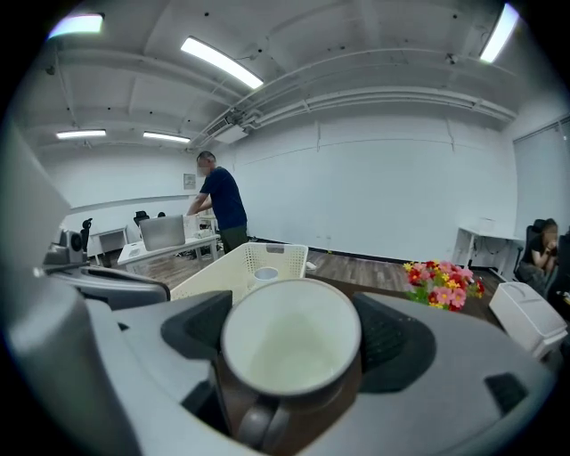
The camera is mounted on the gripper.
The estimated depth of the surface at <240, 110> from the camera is 7.4 ft.
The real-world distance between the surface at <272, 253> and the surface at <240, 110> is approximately 10.8 ft.
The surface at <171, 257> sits 7.6 ft from the camera.
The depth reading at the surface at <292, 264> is 1.6 ft.
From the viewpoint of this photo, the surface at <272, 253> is 1.6 ft away.
